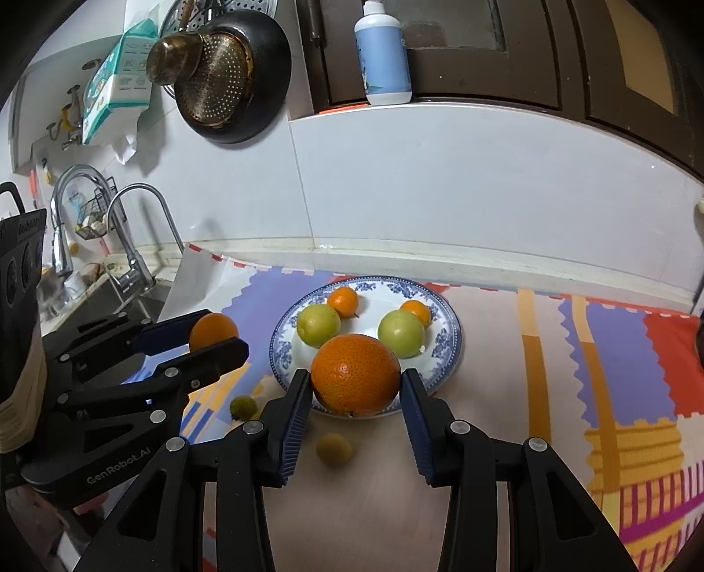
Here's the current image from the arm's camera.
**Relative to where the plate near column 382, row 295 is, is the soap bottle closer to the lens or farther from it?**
closer

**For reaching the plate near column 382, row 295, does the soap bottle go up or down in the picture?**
down

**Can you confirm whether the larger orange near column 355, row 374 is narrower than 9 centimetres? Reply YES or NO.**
YES.

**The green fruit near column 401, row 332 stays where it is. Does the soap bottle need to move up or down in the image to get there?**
down

